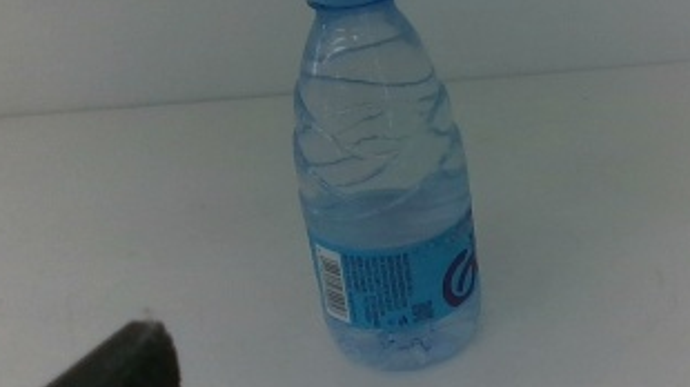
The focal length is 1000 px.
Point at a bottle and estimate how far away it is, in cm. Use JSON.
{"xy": [386, 205], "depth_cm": 35.8}
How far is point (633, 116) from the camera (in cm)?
57.7
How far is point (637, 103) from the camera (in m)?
0.592
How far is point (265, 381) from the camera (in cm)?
39.8
